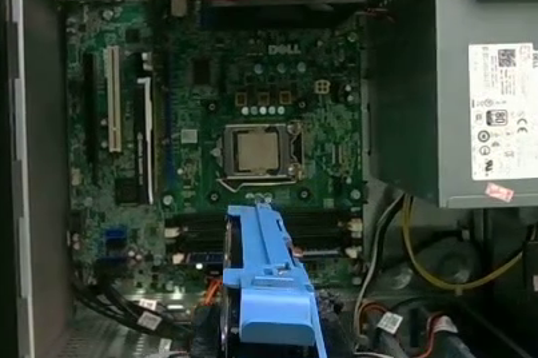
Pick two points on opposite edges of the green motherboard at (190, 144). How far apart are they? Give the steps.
Real size: about 24.2 cm
Opposite edges: (70, 147), (360, 142)
Size in the image = sqrt((360 - 70)^2 + (147 - 142)^2) = 290 px
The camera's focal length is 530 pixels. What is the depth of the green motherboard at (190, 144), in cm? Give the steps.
Distance from the camera = focal length * real size / size in the image = 530 * 24.2 / 290 = 44.2 cm
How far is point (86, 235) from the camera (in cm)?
43.8
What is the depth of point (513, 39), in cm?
30.1
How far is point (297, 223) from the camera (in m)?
0.438
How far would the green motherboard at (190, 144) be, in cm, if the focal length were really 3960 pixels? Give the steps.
Distance from the camera = focal length * real size / size in the image = 3960 * 24.2 / 290 = 330.5 cm
